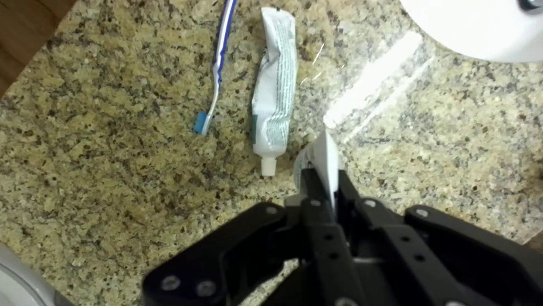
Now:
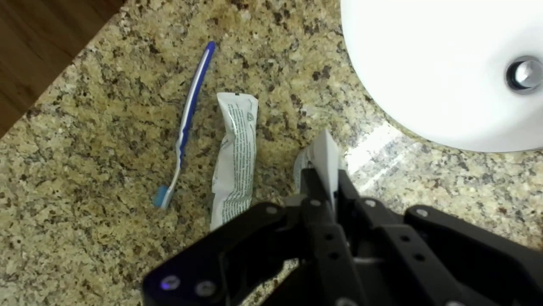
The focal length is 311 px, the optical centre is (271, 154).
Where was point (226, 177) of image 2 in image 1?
[267, 98]
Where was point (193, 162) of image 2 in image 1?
[229, 87]
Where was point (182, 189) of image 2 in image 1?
[220, 115]
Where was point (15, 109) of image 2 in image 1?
out of view
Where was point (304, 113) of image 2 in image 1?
[341, 30]
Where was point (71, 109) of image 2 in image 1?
[96, 36]
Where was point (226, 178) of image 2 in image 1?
[267, 99]
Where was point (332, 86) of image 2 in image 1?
[369, 0]
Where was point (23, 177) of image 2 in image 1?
[51, 112]
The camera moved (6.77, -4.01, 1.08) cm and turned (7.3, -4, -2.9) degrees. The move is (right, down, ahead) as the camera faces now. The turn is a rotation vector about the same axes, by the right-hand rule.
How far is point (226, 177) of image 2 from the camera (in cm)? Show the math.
In image 1: (267, 98)
Lens distortion: small
With the camera's turn undone = (267, 98) rotated by (-7.3, 4, 2.9) degrees = (290, 139)
Parallax in x = 290 - 226 = 64 px
Pixels from centre = 290 - 271 = 19 px
Depth = (focal length * move right - pixels from centre * move ahead) / parallax = (311 * 6.77 - 19 * 1.08) / 64 = (2105.47 - 20.52) / 64 = 2084.95 / 64 = 32.6 cm
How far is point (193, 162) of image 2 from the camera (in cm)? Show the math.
In image 1: (229, 87)
Lens distortion: small
With the camera's turn undone = (229, 87) rotated by (-7.3, 4, 2.9) degrees = (254, 126)
Parallax in x = 254 - 193 = 61 px
Pixels from centre = 254 - 271 = -17 px
Depth = (focal length * move right - pixels from centre * move ahead) / parallax = (311 * 6.77 - (-17) * 1.08) / 61 = (2105.47 - (-18.36)) / 61 = 2123.83 / 61 = 34.8 cm
